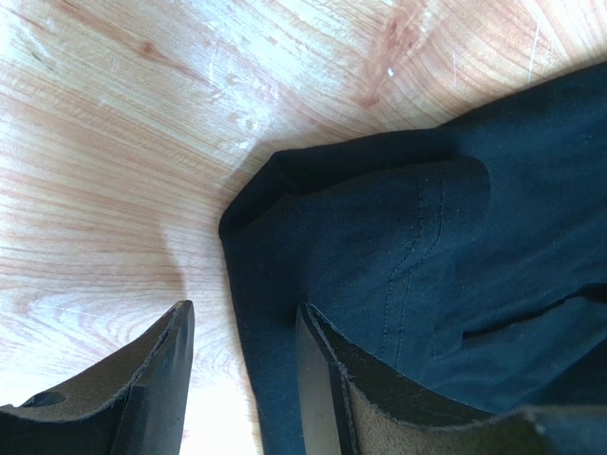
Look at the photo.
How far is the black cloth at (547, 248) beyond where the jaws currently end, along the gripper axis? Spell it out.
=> Six centimetres
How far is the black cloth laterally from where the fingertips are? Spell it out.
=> Fourteen centimetres right
